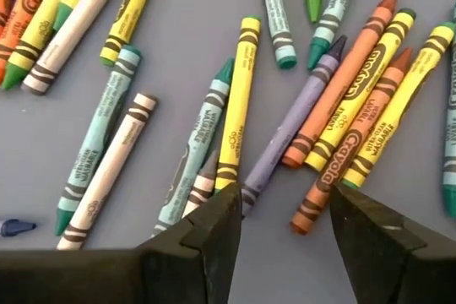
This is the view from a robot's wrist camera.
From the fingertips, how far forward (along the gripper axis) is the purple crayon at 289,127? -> Roughly 0.7 in
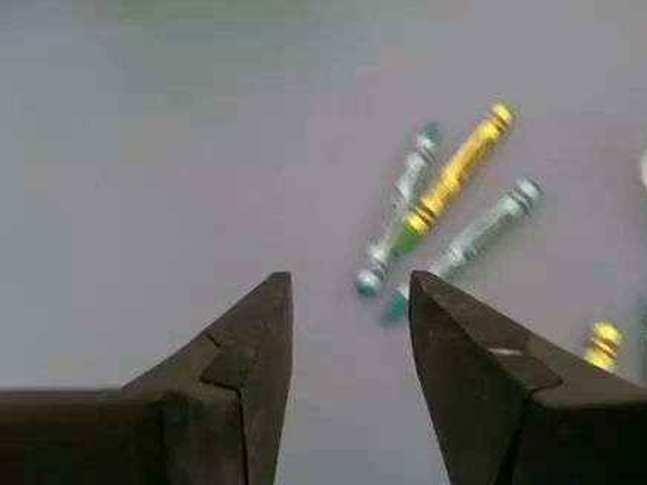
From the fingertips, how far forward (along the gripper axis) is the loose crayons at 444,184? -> Roughly 4.4 in
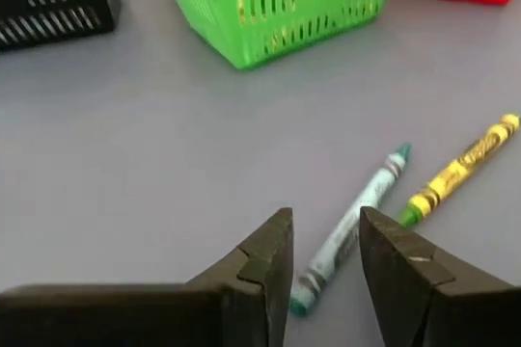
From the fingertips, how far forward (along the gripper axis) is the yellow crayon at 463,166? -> Roughly 1.3 in
